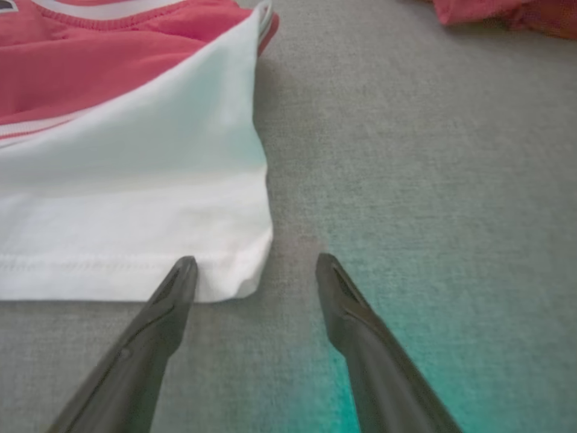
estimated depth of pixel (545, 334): 3.9 inches
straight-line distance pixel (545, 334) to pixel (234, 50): 5.8 inches
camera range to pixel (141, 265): 4.0 inches
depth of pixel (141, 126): 4.4 inches
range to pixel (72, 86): 5.0 inches
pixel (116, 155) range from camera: 4.4 inches
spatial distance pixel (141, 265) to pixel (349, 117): 4.2 inches
